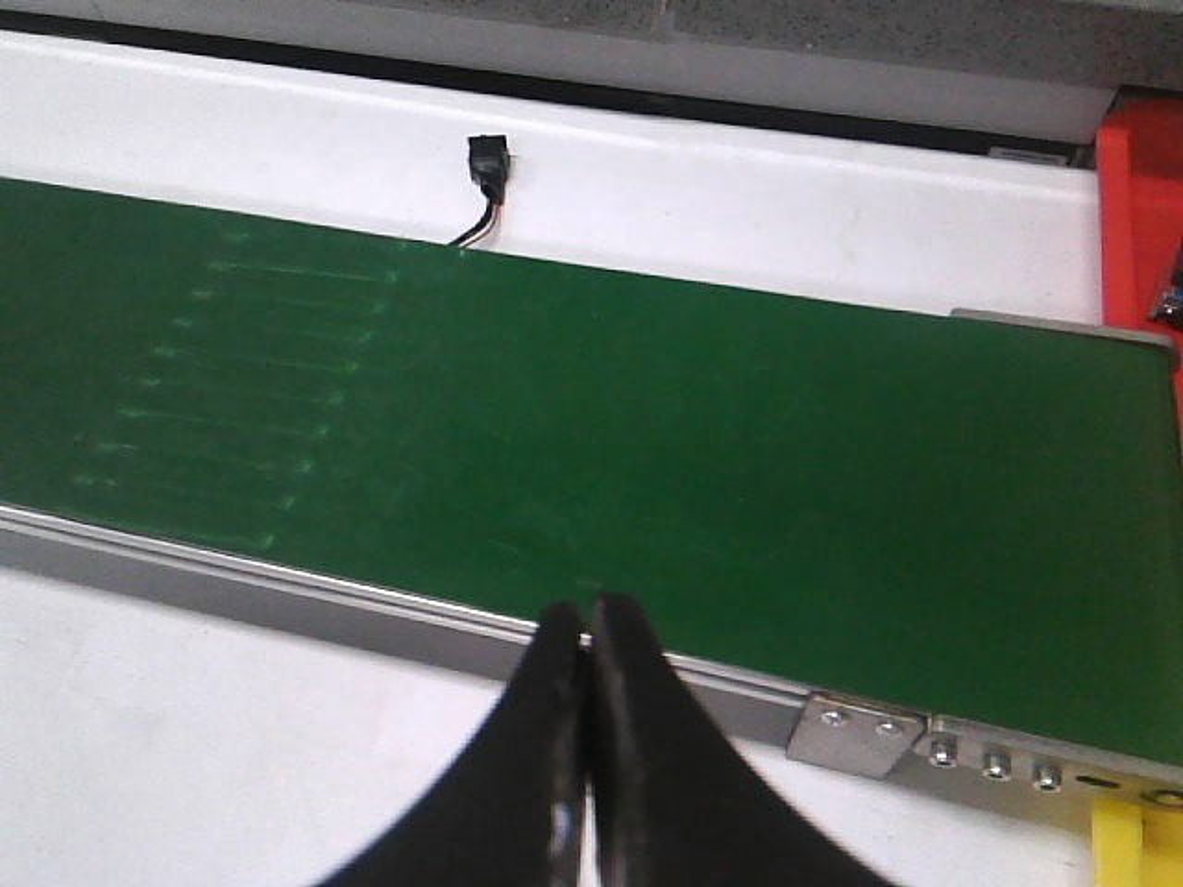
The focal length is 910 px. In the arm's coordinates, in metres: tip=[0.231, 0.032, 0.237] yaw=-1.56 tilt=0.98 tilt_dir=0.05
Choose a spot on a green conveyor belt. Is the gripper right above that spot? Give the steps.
Green conveyor belt: at (910, 509)
Where the gripper would land: (648, 885)
Gap right in the image ≈ 0.090 m
Gap up in the image ≈ 0.107 m
Image right, in the arm's axes = (cos(yaw), sin(yaw)) = (cos(-1.56), sin(-1.56)) = (0.011, -1.000)
Image up, in the arm's axes = (-sin(yaw), cos(yaw)) = (1.000, 0.011)
Move = gap right × image right + gap up × image up = 0.090 × (0.011, -1.000) + 0.107 × (1.000, 0.011) = (0.108, -0.089) m
New position = tip + move = (0.231, 0.032) + (0.108, -0.089) = (0.339, -0.057) m
Length of the move = √(0.108² + (-0.089)²) = 0.140 m
Lined up (within 0.02 m)? 0.140 ≥ 0.02, so no
